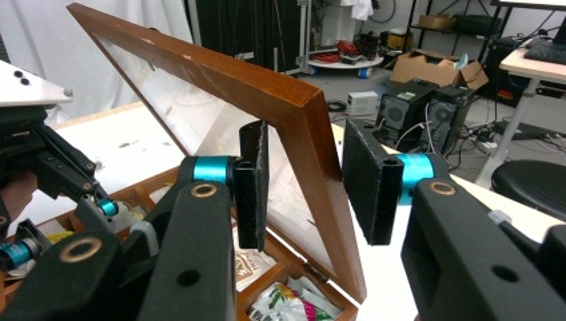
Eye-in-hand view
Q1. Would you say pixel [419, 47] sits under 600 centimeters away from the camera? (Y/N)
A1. Y

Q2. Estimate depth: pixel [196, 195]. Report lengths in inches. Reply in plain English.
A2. Seen from the camera, pixel [196, 195] lies at a depth of 2.7 inches.

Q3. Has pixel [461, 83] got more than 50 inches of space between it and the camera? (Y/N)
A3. Y

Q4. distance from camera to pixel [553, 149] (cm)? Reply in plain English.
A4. Pixel [553, 149] is at a depth of 174.9 centimeters.

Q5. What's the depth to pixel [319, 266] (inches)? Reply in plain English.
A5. From the viewpoint of this photo, pixel [319, 266] is 8.6 inches away.

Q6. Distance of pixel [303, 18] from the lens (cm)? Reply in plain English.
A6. Pixel [303, 18] is at a depth of 249.3 centimeters.

